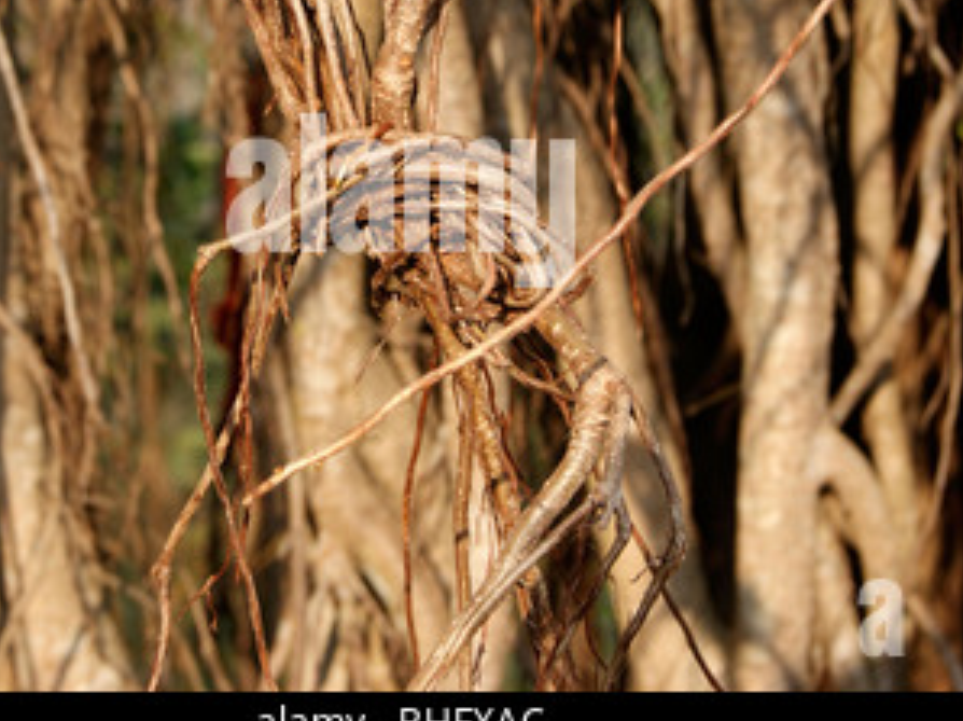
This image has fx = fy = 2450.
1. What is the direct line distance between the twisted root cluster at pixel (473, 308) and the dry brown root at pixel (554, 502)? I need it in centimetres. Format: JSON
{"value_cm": 18.5}
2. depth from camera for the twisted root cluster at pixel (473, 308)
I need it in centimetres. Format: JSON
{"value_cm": 191.8}
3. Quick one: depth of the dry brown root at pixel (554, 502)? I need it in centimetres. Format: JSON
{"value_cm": 181.1}
